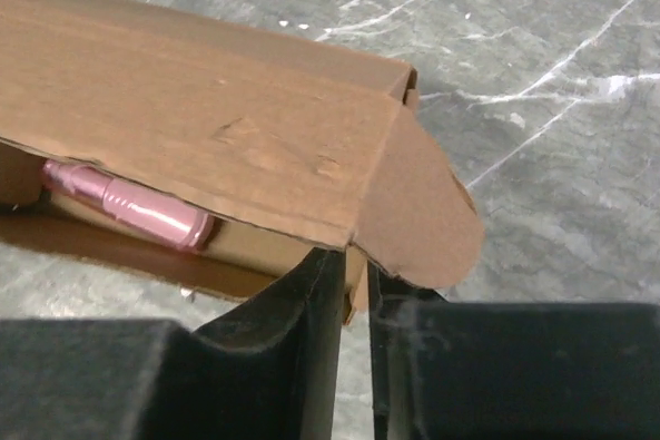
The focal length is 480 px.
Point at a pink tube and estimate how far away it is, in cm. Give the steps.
Location: (149, 211)
Edges: (43, 166), (209, 238)
Size in pixels = √((209 − 43)² + (238 − 166)²) = 181 px
Actual size ≈ 8.9 cm
Depth = focal length × actual size / size in pixels = 480 × 8.9 / 181 = 23.6 cm
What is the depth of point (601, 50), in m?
0.253
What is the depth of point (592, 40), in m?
0.254
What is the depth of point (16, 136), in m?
0.091
